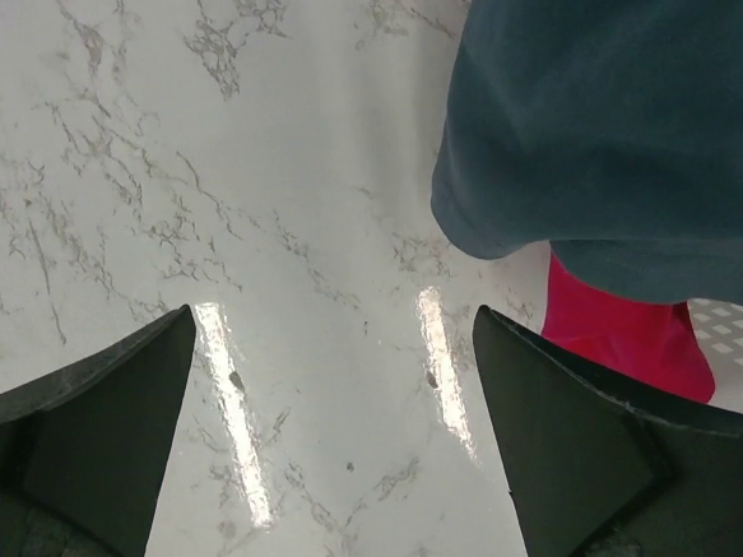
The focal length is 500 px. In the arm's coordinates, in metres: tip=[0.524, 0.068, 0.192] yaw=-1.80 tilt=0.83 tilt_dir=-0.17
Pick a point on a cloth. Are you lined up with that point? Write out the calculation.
Cloth: pixel (641, 340)
Where the gripper would land, going straight down: (350, 273)
Offset right in the picture ~ 0.127 m
Offset up in the picture ~ -0.021 m
Picture right, in the arm's axes = (cos(yaw), sin(yaw)) = (cos(-1.80), sin(-1.80)) = (-0.227, -0.974)
Picture up, in the arm's axes = (-sin(yaw), cos(yaw)) = (0.974, -0.227)
Move = offset right * picture right + offset up * picture up = 0.127 * (-0.227, -0.974) + (-0.021) * (0.974, -0.227) = (-0.049, -0.119) m
Goal = tip + move = (0.524, 0.068) + (-0.049, -0.119) = (0.475, -0.051) m
Distance to move = sqrt((-0.049)**2 + (-0.119)**2) = 0.129 m
Lined up (within 0.02 m)? 0.129 >= 0.02, so no
